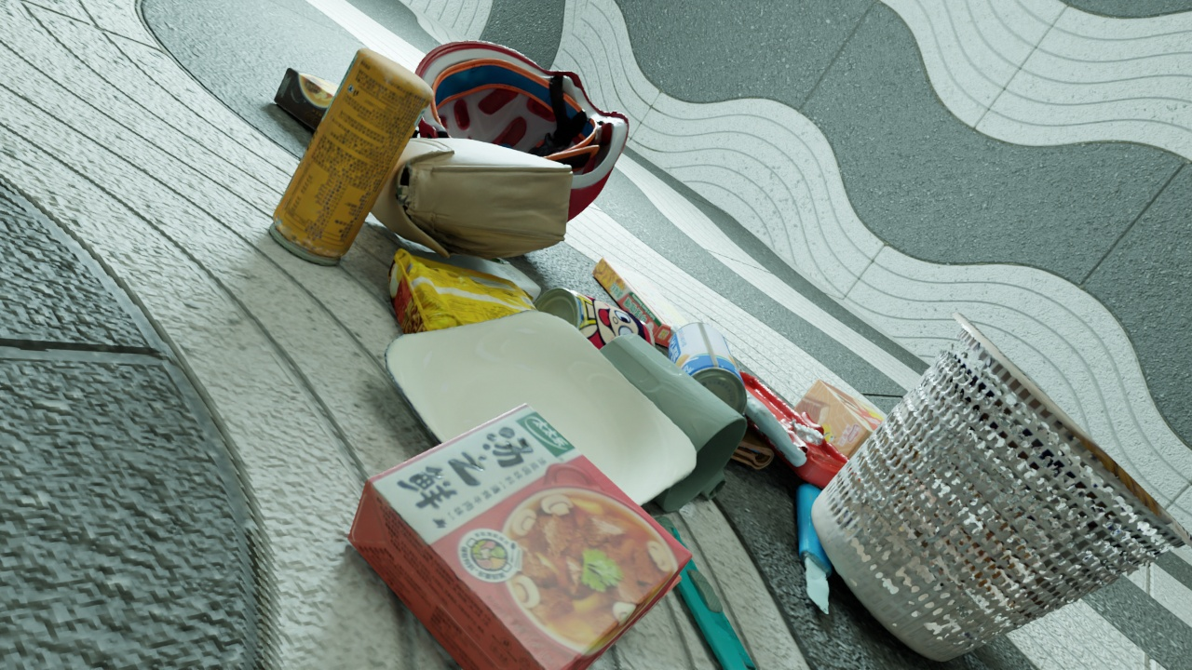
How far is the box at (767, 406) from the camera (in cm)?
82.8
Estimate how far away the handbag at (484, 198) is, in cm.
70.3
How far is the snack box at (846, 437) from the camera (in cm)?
88.5
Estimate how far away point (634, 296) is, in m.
1.000
